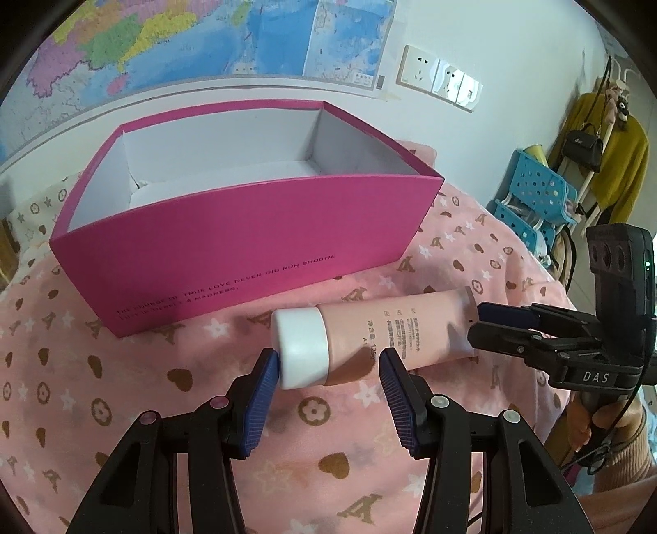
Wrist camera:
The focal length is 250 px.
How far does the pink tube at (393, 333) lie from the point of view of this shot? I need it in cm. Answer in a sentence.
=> From where the picture was taken, the pink tube at (393, 333) is about 12.6 centimeters away.
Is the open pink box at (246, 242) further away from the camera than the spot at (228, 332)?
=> no
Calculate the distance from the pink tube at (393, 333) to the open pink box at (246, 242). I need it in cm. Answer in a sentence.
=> The estimated distance from the open pink box at (246, 242) to the pink tube at (393, 333) is 9.9 centimeters.
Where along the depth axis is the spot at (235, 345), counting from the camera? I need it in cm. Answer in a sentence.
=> The estimated depth of the spot at (235, 345) from the camera is 16.6 centimeters.
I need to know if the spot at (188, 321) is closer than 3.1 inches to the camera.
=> no
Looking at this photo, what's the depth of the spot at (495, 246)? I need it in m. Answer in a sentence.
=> From the lens, the spot at (495, 246) is about 0.329 meters away.
